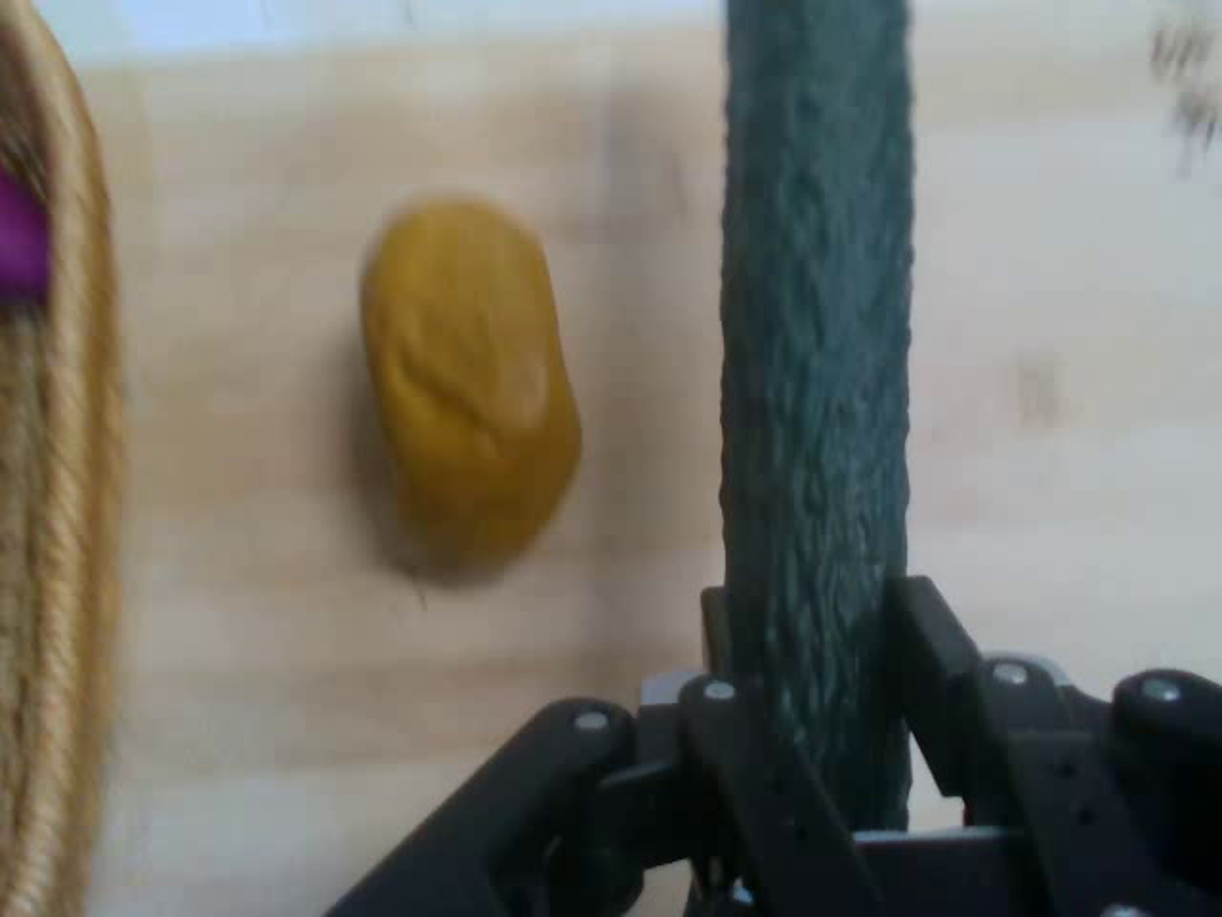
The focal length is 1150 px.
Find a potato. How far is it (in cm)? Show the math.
Position in the image: (468, 383)
Opposite edges: (375, 400), (564, 364)
Size in pixels = √((564 − 375)² + (400 − 364)²) = 192 px
True size ≈ 4.7 cm
Depth = focal length × true size ÷ size in pixels = 1150 × 4.7 ÷ 192 = 28.2 cm
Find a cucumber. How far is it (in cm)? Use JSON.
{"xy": [818, 383], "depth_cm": 17.1}
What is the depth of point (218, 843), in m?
0.29
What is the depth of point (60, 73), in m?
0.27
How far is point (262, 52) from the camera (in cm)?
35.0
